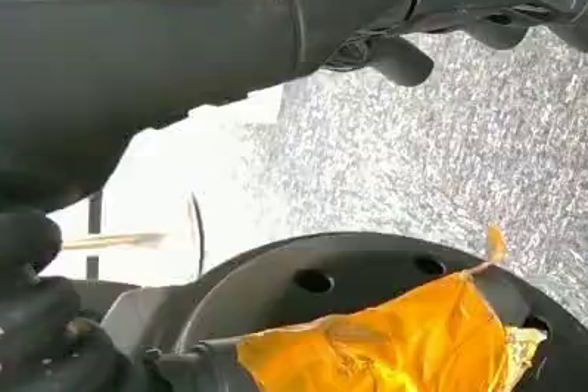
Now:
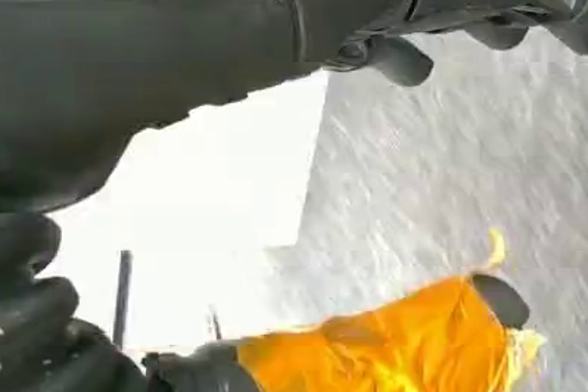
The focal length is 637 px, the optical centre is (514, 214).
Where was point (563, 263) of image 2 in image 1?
[554, 157]
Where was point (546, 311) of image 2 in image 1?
[533, 205]
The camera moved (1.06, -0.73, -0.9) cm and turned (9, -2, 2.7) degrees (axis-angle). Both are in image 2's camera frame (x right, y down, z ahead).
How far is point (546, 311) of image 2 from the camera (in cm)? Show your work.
Same point in image 1: (533, 205)
Lens distortion: small
With the camera's turn undone = (533, 205) rotated by (-9, 2, -2.7) degrees = (558, 304)
Shift in x = 558 - 546 = 12 px
Pixels from centre = 558 - 514 = 44 px
Depth = (focal length * move right - pixels from centre * move ahead) / shift = (637 * 1.06 - 44 * (-0.9)) / 12 = (675.22 - (-39.6)) / 12 = 714.82 / 12 = 59.6 cm
